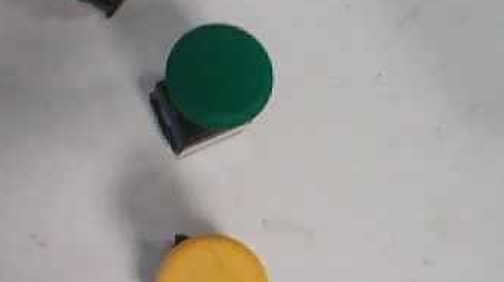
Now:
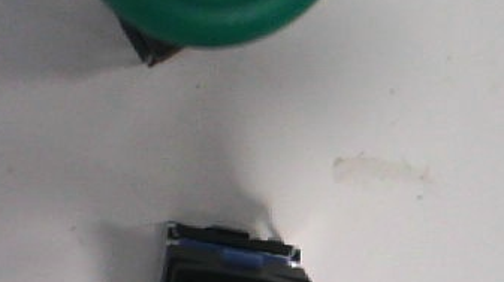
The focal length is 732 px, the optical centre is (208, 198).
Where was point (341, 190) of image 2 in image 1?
[266, 236]
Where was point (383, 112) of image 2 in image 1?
[290, 198]
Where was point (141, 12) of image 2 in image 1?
[192, 112]
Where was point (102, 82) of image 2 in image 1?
[149, 165]
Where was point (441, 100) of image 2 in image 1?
[320, 197]
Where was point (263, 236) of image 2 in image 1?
hidden
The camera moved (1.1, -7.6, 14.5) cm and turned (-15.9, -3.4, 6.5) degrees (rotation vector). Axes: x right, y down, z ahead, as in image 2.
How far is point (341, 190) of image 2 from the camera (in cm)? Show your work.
Same point in image 1: (266, 236)
Lens distortion: small
Without the rotation = (266, 236) rotated by (15.9, 3.4, -6.5) degrees = (304, 20)
Disparity in y = 20 - 190 = -170 px
Pixels from centre = 20 - 198 = -178 px
Depth = (focal length × move down - pixels from centre × move ahead) / disparity = (732 × (-7.6) - (-178) × 14.5) / (-170) = (-5563.2 - (-2581)) / (-170) = -2982.2 / (-170) = 17.5 cm
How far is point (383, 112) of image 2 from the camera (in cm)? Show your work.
Same point in image 1: (290, 198)
Lens distortion: small
Without the rotation = (290, 198) rotated by (15.9, 3.4, -6.5) degrees = (326, -24)
Disparity in y = -24 - 112 = -136 px
Pixels from centre = -24 - 198 = -222 px
Depth = (focal length × move down - pixels from centre × move ahead) / disparity = (732 × (-7.6) - (-222) × 14.5) / (-136) = (-5563.2 - (-3219)) / (-136) = -2344.2 / (-136) = 17.2 cm
